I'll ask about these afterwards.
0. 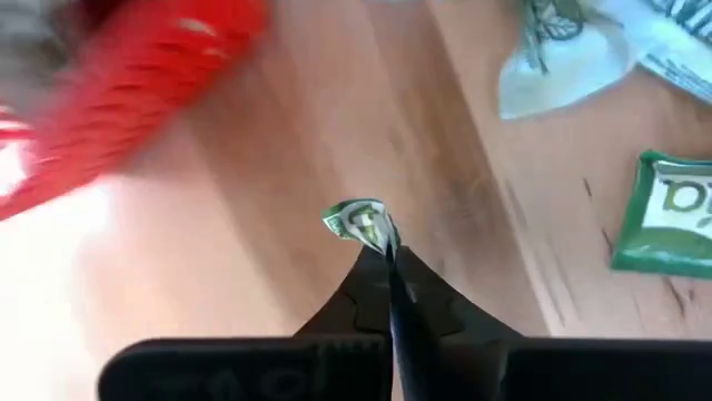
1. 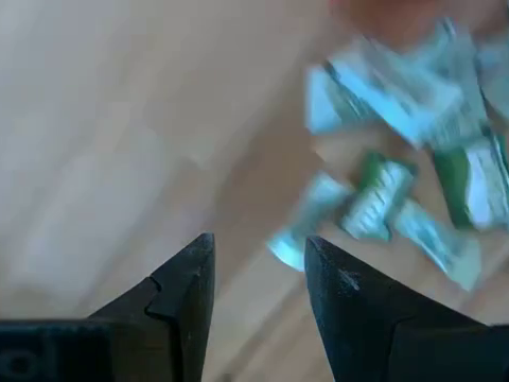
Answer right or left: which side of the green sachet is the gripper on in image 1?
left
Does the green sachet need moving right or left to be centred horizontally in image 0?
left
